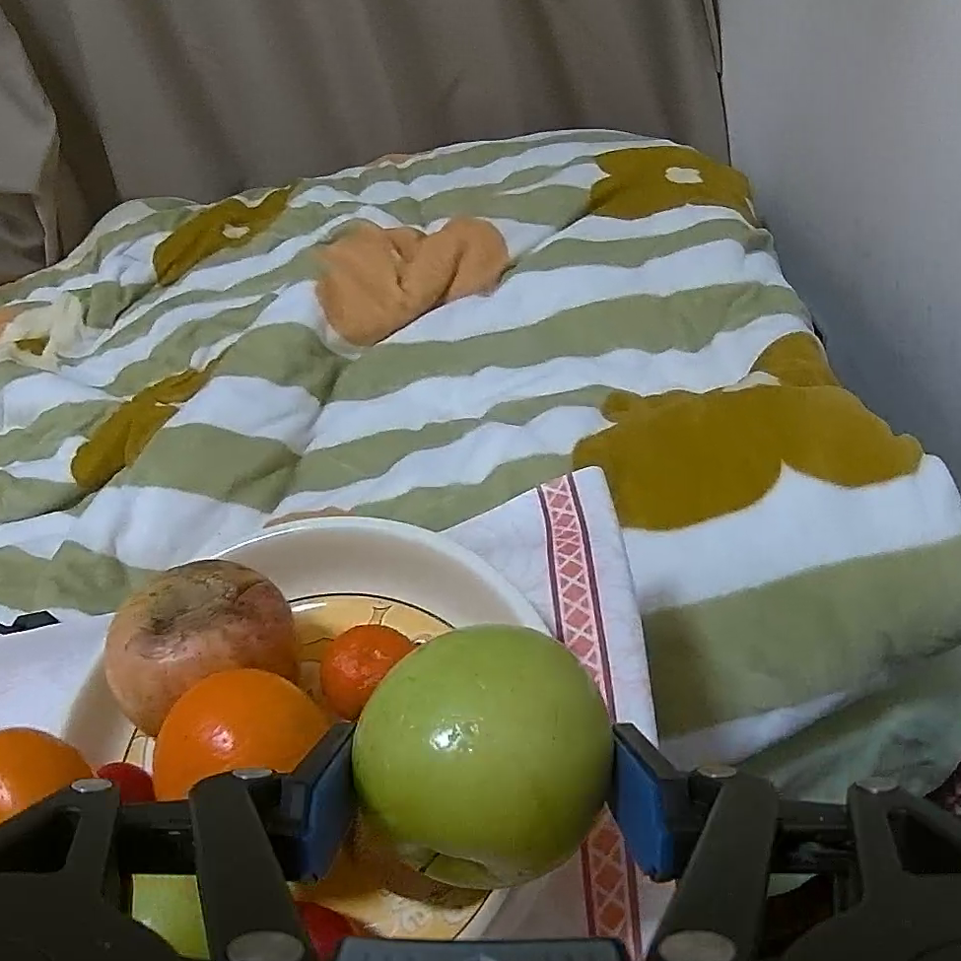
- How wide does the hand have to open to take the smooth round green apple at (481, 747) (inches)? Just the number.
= 1.8
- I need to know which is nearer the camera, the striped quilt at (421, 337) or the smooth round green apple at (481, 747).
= smooth round green apple
